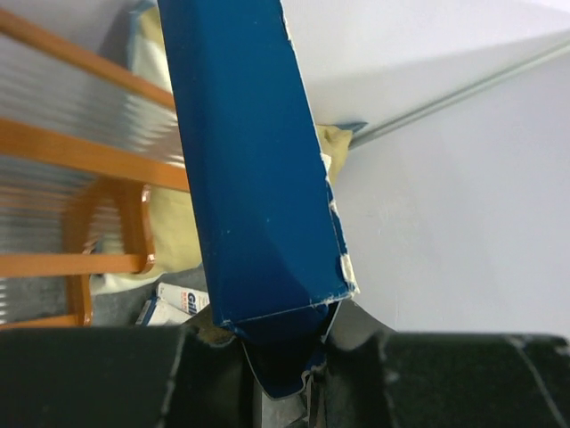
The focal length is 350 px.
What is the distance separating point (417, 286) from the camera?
92.6 cm

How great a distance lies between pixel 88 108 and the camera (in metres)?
0.372

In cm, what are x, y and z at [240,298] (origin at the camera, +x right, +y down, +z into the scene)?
(-1.1, 1.8, 7.7)

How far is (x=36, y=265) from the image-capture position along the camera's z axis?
0.309 metres

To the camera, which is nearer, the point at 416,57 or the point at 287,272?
the point at 287,272

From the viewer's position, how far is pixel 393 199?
958 millimetres

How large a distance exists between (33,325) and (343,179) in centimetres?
79.4

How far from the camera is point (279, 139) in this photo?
0.280ft

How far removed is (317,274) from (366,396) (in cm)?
4.9

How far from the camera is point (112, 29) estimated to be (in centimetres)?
37.4

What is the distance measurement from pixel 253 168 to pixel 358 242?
935mm

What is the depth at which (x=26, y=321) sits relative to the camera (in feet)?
1.339

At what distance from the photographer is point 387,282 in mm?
957

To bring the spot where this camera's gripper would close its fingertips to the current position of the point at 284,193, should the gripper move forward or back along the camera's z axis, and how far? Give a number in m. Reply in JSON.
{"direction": "back", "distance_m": 0.067}

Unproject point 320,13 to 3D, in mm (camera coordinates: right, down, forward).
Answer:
(43, -287, 494)

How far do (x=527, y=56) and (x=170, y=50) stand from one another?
3.221ft

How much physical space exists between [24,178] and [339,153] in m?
0.615

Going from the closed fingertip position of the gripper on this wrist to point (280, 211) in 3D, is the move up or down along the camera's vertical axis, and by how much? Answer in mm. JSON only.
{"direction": "up", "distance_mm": 19}

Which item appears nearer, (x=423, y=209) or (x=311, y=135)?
(x=311, y=135)

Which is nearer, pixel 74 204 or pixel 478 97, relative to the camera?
pixel 74 204

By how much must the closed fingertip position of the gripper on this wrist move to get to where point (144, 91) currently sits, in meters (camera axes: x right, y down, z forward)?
(-0.147, -0.145, 0.205)

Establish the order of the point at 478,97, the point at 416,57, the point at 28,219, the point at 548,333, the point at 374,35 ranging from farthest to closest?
the point at 478,97, the point at 548,333, the point at 416,57, the point at 374,35, the point at 28,219

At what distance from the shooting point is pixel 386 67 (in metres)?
0.682

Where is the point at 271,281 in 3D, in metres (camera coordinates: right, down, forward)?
(-0.004, 0.015, 0.078)

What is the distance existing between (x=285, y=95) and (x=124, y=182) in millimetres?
395

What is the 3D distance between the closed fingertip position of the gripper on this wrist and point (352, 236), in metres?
0.870

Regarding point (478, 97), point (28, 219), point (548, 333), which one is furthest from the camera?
point (478, 97)
